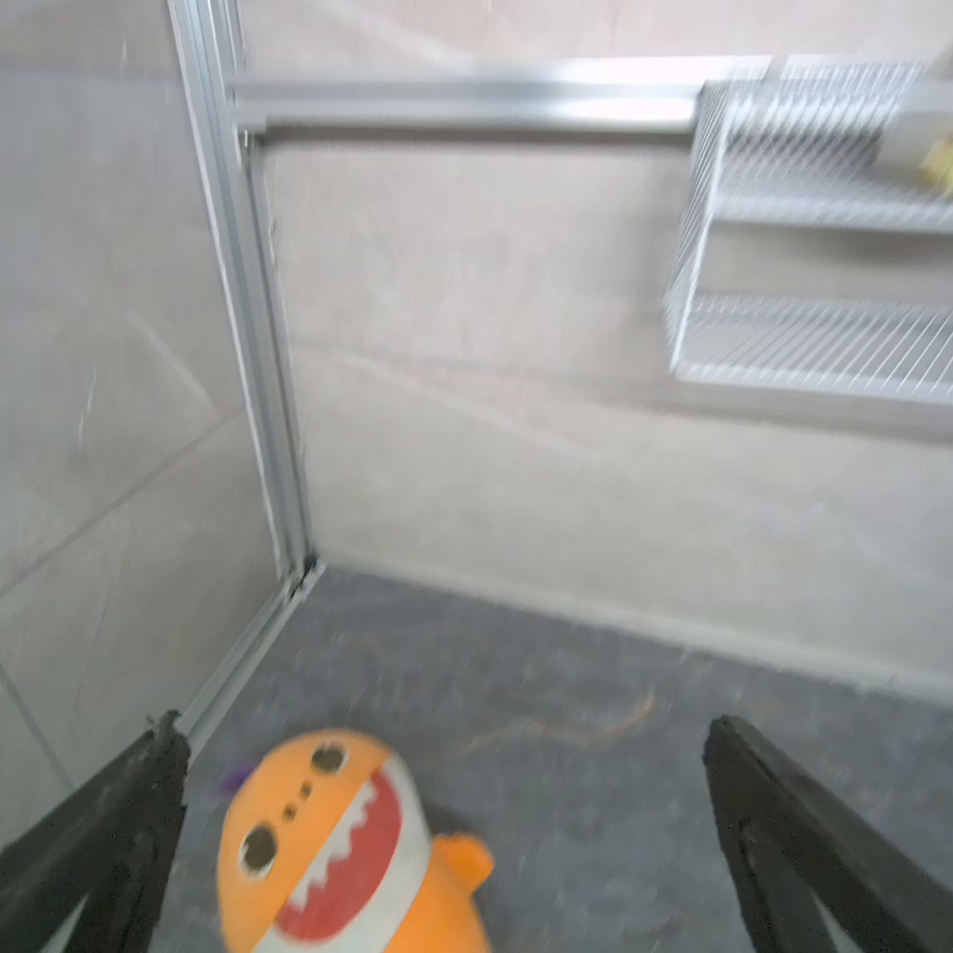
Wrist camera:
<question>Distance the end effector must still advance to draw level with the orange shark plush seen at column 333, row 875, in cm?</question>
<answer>Still 9.6 cm.</answer>
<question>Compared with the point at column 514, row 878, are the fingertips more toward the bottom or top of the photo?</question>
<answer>The fingertips are nearer the top of the photo than the point at column 514, row 878.</answer>
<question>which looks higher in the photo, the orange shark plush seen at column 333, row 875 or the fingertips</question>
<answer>In the photo, the fingertips appear higher than the orange shark plush seen at column 333, row 875.</answer>
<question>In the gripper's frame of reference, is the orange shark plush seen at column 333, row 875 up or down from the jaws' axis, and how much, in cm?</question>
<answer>The gripper should go 22.7 cm down.</answer>
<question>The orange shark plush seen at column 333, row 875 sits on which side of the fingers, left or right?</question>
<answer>Should be left.</answer>
